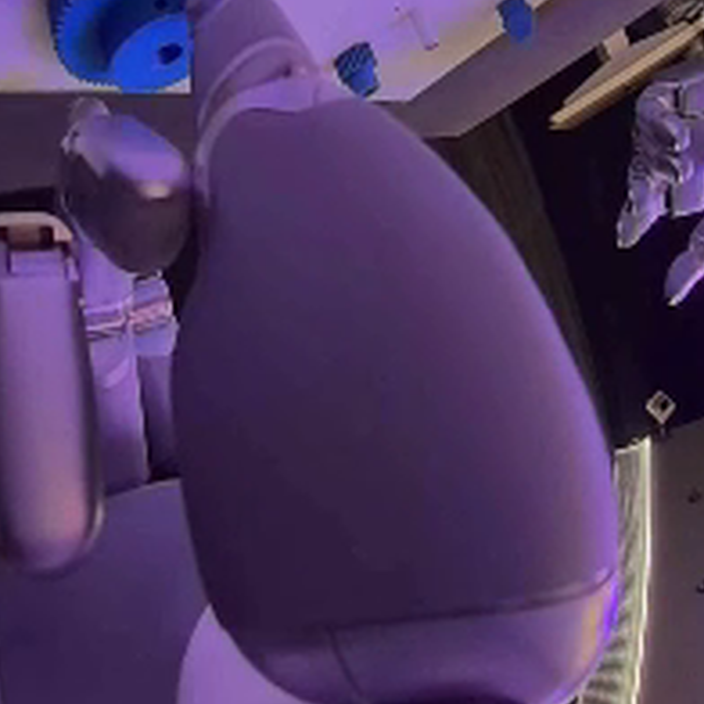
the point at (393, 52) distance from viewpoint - 0.263 m.
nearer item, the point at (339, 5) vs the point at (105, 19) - The point at (105, 19).
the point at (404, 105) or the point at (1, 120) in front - The point at (1, 120).
